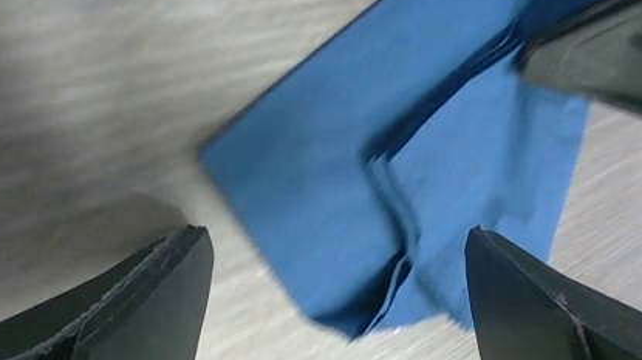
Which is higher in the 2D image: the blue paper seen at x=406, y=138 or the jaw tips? The blue paper seen at x=406, y=138.
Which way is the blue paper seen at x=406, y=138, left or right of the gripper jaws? Right.
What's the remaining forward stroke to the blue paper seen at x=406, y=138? Approximately 0.045 m.
